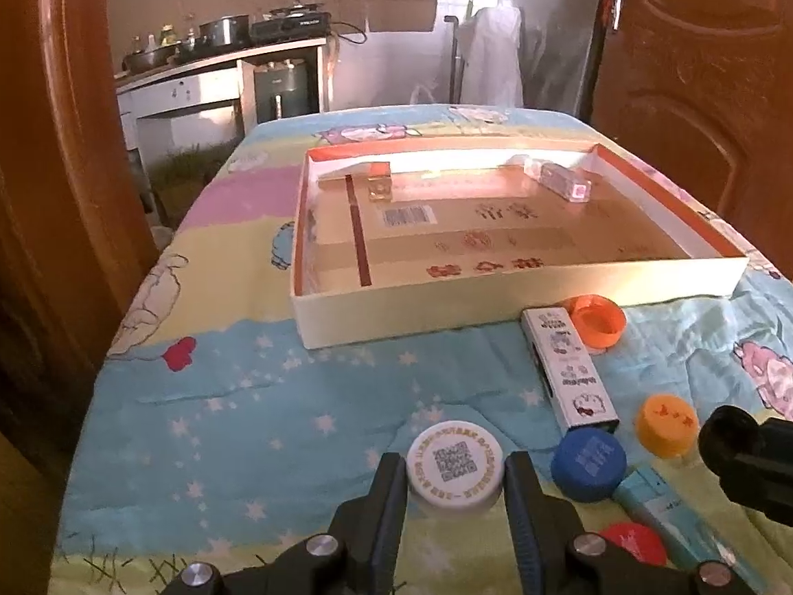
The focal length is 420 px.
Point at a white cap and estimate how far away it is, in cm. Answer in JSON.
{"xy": [456, 463], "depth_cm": 11.8}
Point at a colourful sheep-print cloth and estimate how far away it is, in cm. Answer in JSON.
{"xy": [223, 441], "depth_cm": 16.0}
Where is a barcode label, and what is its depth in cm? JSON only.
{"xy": [414, 215], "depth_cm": 29.0}
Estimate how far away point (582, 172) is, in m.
0.395
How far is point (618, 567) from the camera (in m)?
0.071
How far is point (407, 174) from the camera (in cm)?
35.3
